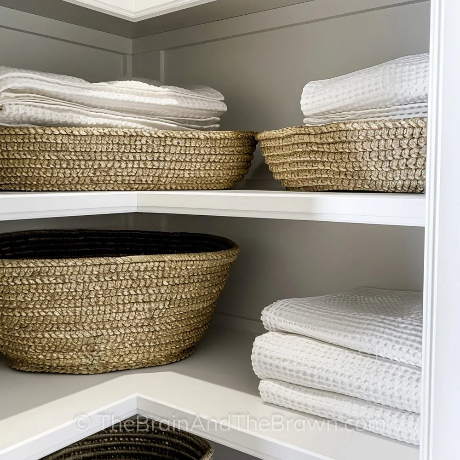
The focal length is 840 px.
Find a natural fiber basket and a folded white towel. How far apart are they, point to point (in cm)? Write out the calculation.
Natural fiber basket: at (349, 155), depth ~ 144.4 cm
Folded white towel: at (336, 370), depth ~ 140.7 cm
Offset across the image ~ 36.6 cm
Depth offset = 144.4 - 140.7 = 3.7 cm
Distance = sqrt(offset across the image**2 + depth offset**2) = sqrt(36.6**2 + 3.7**2) = 36.8 cm
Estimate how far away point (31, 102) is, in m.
1.560
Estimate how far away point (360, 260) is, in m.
1.812
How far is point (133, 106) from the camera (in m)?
1.649
